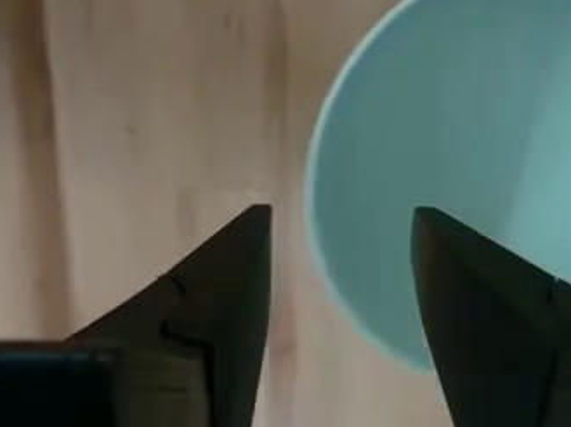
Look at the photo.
left or right from the jaws to the mint green bowl at column 530, row 111 = right
end effector advance needed to reach the mint green bowl at column 530, row 111 = 0.142 metres
